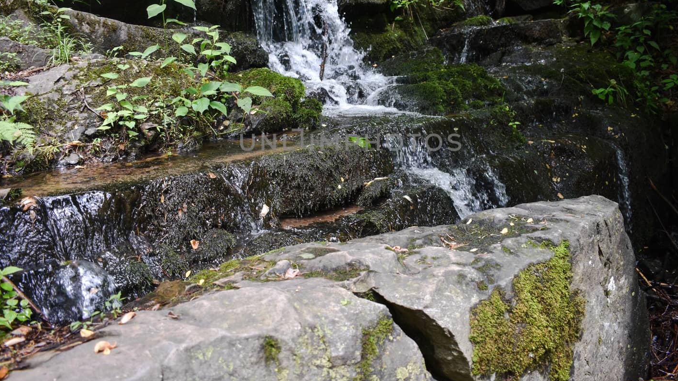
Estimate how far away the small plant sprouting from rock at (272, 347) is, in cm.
160.5
